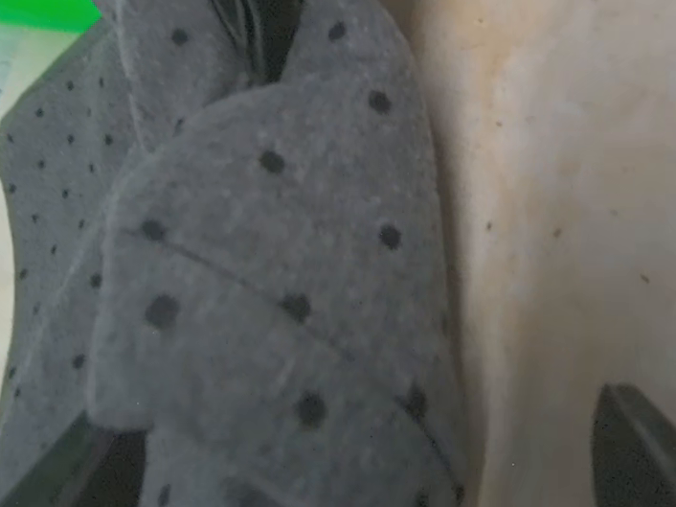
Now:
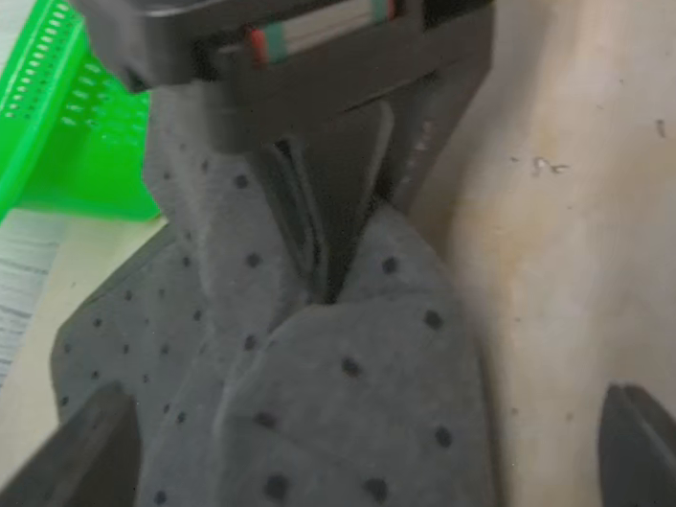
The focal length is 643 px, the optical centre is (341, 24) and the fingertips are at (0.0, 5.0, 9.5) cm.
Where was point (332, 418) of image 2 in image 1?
[241, 225]
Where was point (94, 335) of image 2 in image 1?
[36, 126]
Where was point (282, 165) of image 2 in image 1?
out of view
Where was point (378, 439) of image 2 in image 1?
[301, 246]
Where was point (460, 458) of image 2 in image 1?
[408, 260]
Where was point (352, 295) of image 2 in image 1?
[291, 72]
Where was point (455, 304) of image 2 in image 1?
[413, 90]
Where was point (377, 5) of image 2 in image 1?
out of view
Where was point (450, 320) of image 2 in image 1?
[402, 102]
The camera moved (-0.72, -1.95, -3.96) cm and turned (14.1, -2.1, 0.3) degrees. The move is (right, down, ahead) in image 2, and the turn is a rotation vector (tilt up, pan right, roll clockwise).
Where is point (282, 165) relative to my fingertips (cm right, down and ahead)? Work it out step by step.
Match in image 1: out of view, so can't triangulate
Estimated depth ~ 14.5 cm
Right of the camera ~ -1.3 cm
Down from the camera ~ 3.0 cm
Offset = (right, down, depth) - fingertips = (-1.3, 3.0, 14.5) - (0.0, 5.0, 9.5) = (-1.3, -2.0, 5.0) cm
Would closing now pinch that exact spot? no
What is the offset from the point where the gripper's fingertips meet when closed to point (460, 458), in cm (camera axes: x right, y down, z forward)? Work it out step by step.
Match in image 1: (408, 260)
Lens distortion: small, but non-square pixels can throw off triangulation
Estimated depth ~ 13.4 cm
Right of the camera ~ 2.5 cm
Down from the camera ~ 8.4 cm
Offset = (right, down, depth) - fingertips = (2.5, 8.4, 13.4) - (0.0, 5.0, 9.5) = (2.5, 3.4, 3.9) cm
Would closing now pinch that exact spot? no
